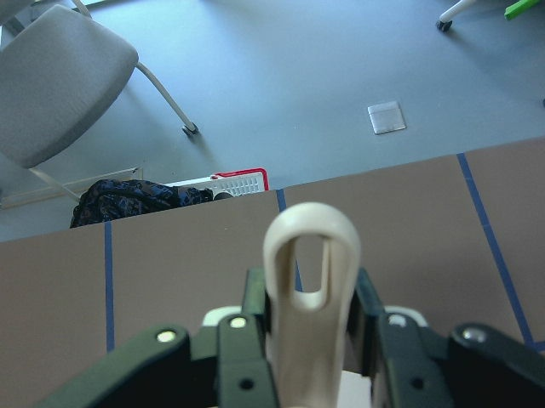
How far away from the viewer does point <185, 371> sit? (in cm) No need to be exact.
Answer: 10 cm
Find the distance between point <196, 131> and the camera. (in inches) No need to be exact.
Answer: 61 in
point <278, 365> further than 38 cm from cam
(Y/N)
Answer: N
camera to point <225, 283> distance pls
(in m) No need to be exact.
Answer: 0.48 m
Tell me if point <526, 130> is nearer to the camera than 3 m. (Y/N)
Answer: Y
